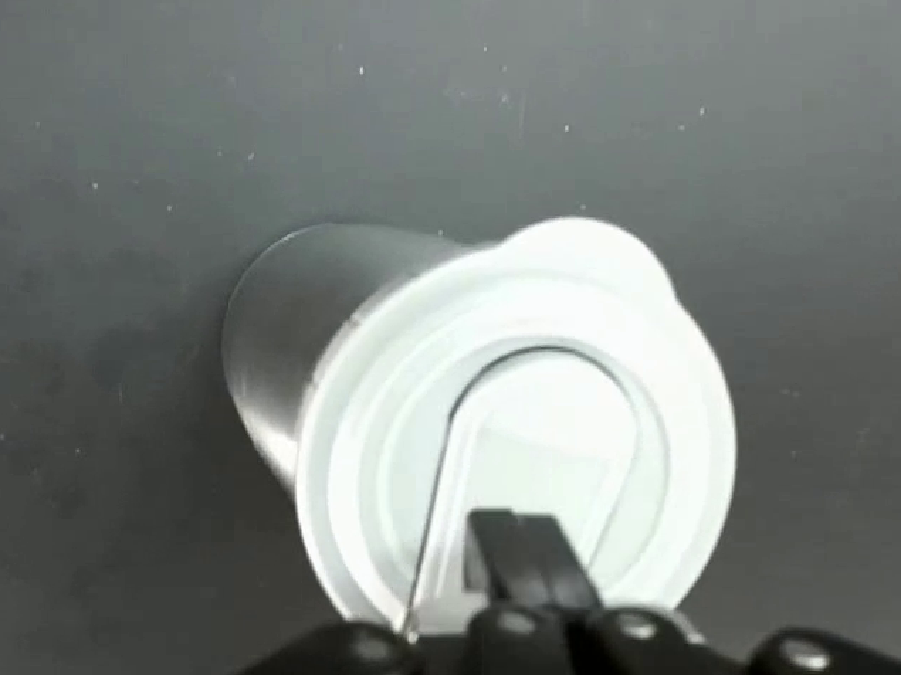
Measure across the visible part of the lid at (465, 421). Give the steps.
Real size: about 8.6 cm
Edge pixels: (300, 432), (730, 405)
Apparent size = sqrt((730 - 300)^2 + (432 - 405)^2) = 431 px
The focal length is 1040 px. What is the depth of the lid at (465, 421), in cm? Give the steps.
Depth = focal length * real size / apparent size = 1040 * 8.6 / 431 = 20.8 cm
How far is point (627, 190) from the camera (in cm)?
43.6
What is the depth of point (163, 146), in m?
0.405
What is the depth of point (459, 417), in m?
0.193
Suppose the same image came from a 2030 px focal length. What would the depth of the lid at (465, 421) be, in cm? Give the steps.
Depth = focal length * real size / apparent size = 2030 * 8.6 / 431 = 40.5 cm
